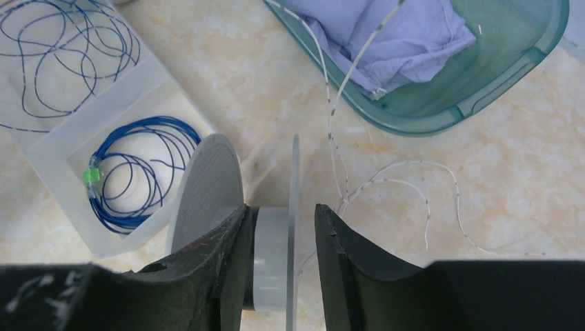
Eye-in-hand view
Determine if the teal bin @ <517, 27> sits right or left of the lilac cloth @ <425, 34> in the picture.

right

Would a 0.3m forward shift leave the gripper's fingertips beyond the teal bin @ <517, 27>?

yep

